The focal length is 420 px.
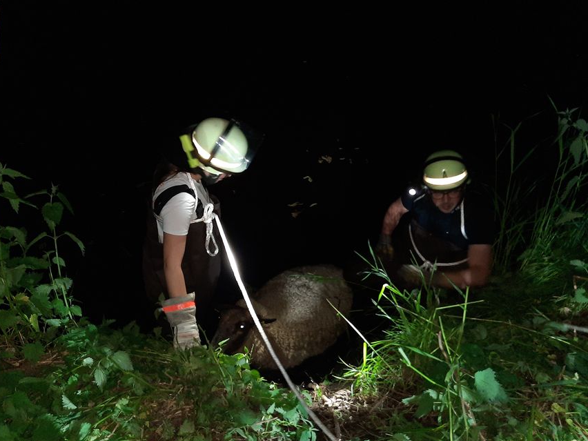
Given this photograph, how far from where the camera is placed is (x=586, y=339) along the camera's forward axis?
8.20 ft

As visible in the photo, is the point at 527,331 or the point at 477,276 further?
the point at 477,276

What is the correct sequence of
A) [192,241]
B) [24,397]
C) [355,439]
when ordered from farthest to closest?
1. [192,241]
2. [355,439]
3. [24,397]

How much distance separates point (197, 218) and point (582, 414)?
98.6 inches

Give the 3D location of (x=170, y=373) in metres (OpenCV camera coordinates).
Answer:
(-0.75, 0.92, 2.50)

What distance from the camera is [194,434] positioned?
205cm

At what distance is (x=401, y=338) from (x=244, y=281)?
288cm

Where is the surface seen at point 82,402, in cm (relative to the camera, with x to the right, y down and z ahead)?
(-110, 95, 213)

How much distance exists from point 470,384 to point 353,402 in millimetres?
796

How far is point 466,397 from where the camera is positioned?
6.36 ft

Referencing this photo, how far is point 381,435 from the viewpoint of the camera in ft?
7.42

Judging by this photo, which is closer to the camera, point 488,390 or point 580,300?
point 488,390

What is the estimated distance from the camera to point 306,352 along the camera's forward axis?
13.5 ft

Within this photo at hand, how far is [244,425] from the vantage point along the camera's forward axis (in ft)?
6.94

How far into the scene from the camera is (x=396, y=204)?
459 cm

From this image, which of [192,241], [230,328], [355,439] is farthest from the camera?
[230,328]

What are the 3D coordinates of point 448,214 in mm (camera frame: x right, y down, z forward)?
(1496, -55, 4136)

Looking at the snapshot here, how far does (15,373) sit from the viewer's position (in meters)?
2.00

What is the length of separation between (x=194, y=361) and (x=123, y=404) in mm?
441

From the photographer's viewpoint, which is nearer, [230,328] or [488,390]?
[488,390]

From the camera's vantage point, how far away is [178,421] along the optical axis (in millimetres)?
2179

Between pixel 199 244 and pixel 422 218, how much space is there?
7.86 ft

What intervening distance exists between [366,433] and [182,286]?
152 centimetres
